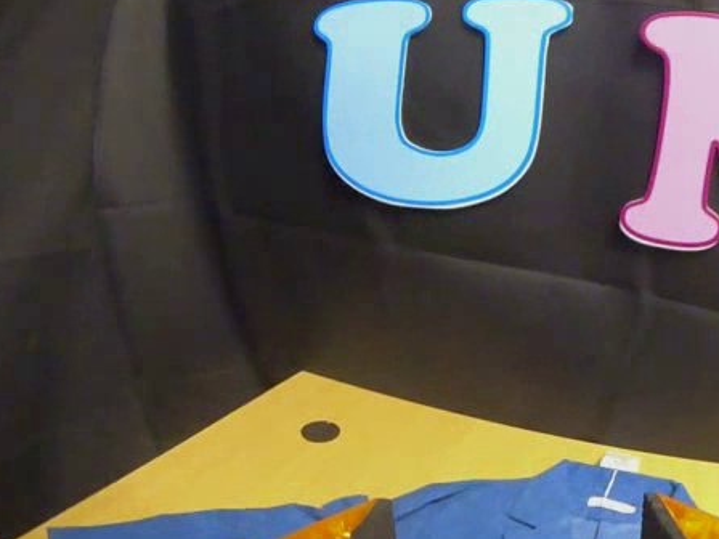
<question>which one is more distant pixel (459,405) or pixel (559,167)</question>
<answer>I think pixel (459,405).</answer>
<question>which one is more distant pixel (156,507) or pixel (265,267)</question>
<answer>I think pixel (265,267).</answer>
<question>Please tell me the depth of pixel (535,113) as seen from the camera.</question>
<answer>That's 0.540 m.</answer>
